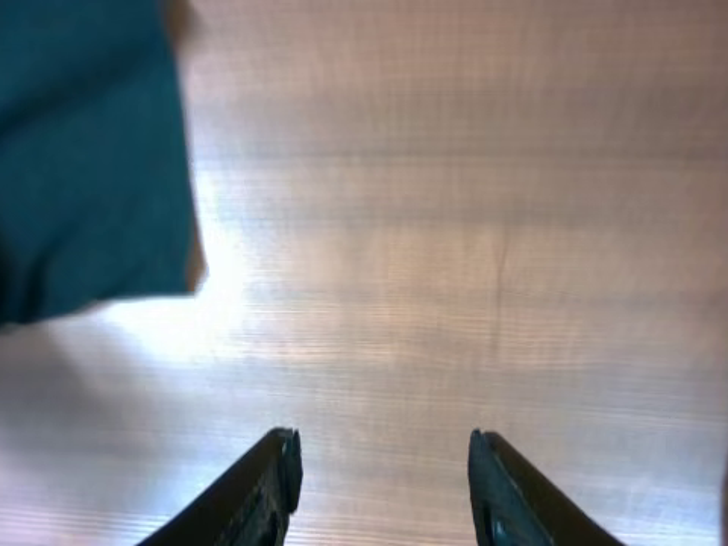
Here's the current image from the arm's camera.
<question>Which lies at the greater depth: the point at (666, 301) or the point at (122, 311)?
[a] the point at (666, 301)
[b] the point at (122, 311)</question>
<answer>b</answer>
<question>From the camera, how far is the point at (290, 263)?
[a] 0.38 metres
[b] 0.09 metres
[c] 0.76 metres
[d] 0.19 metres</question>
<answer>a</answer>
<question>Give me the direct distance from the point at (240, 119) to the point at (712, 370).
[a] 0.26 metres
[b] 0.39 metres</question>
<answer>b</answer>
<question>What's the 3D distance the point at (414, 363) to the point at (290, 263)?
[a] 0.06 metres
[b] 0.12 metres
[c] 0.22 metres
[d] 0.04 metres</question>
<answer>b</answer>
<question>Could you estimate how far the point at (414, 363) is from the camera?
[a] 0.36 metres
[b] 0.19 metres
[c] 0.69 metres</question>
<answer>a</answer>
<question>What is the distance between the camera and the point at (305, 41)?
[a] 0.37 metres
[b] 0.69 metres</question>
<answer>a</answer>
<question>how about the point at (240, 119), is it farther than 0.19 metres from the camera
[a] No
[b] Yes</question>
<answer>b</answer>
